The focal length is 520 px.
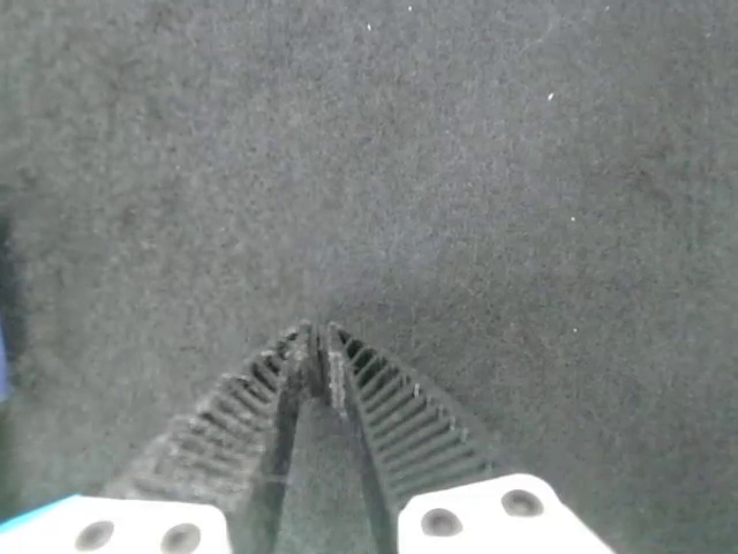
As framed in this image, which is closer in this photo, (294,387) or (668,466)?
(294,387)

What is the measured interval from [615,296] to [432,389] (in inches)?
2.40

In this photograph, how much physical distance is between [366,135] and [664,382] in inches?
3.82

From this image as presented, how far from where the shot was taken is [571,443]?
0.433 feet

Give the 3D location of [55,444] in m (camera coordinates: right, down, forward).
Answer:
(-0.073, 0.042, 0.125)

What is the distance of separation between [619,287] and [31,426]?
5.77 inches

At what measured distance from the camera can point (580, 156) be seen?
13.0 centimetres

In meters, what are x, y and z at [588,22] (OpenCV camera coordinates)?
(0.056, -0.061, 0.130)

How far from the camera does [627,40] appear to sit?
0.130 m

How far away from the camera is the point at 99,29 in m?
0.124

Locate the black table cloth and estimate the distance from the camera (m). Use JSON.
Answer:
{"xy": [519, 173], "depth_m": 0.130}

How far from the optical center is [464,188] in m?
0.129

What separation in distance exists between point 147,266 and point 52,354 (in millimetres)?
30

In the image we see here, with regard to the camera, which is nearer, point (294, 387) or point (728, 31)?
point (294, 387)

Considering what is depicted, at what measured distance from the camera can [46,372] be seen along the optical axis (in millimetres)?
125

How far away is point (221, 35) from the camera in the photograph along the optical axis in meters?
0.125

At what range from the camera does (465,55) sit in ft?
0.422
